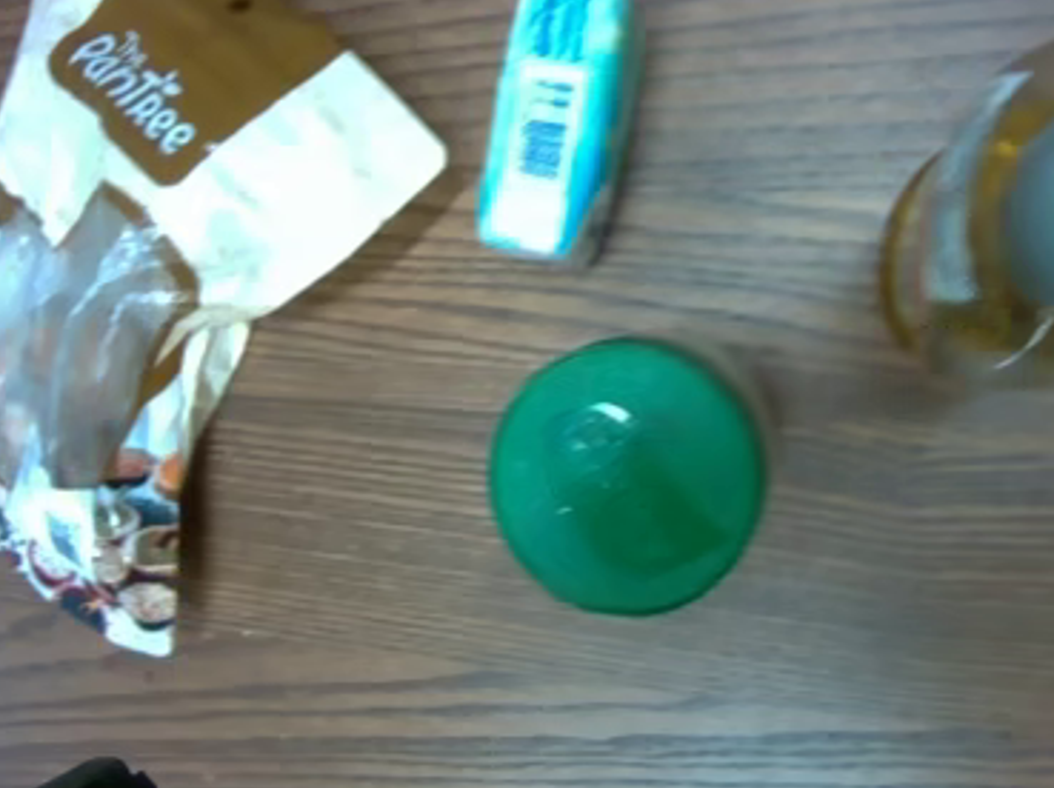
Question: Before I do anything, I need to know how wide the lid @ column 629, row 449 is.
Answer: 6.4 centimetres

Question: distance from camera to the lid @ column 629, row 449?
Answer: 21.4 centimetres

